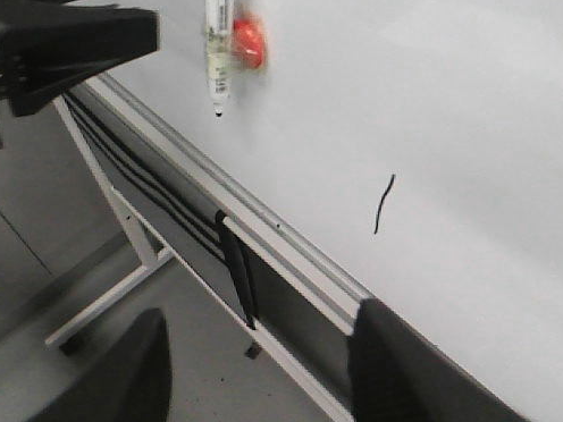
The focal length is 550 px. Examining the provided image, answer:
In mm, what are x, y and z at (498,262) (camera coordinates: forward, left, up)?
(276, -105, -25)

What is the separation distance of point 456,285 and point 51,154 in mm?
965

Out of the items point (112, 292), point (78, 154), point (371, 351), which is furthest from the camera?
point (112, 292)

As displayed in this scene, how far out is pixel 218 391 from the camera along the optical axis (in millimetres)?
1267

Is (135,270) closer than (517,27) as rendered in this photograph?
No

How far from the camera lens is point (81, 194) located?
1224 millimetres

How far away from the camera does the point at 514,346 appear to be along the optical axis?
311 mm

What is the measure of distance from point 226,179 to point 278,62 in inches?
7.71

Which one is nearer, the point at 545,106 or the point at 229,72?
the point at 545,106

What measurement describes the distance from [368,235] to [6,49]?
230mm

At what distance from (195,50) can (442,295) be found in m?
0.23

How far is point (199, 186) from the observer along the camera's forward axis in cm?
56.3

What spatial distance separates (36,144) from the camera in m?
1.05

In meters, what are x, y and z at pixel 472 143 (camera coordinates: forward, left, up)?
(0.239, -0.081, 0.029)

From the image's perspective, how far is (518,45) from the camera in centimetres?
19.6

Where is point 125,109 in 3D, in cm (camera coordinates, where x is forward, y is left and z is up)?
(62.3, 17.7, 11.5)

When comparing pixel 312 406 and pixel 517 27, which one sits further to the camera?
pixel 312 406

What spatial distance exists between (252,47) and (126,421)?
255 mm

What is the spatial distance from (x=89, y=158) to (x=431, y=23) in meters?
0.88

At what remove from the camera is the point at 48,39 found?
238mm

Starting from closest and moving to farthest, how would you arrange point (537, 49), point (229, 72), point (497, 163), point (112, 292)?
point (537, 49) → point (497, 163) → point (229, 72) → point (112, 292)

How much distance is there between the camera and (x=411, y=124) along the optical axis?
0.855 ft

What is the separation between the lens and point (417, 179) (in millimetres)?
283
